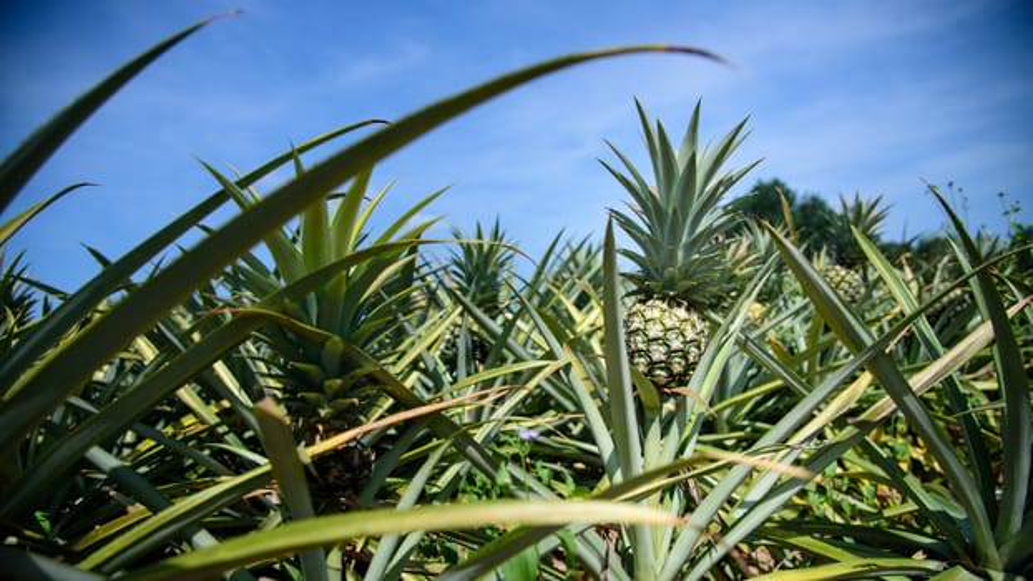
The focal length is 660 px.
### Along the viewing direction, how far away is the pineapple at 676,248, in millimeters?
785 millimeters

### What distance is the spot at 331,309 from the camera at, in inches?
20.6 inches

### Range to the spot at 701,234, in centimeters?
77.5 centimeters

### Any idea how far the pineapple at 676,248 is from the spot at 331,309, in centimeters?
43.4 centimeters

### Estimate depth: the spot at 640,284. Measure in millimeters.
821 millimeters

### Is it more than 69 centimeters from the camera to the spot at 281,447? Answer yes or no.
No

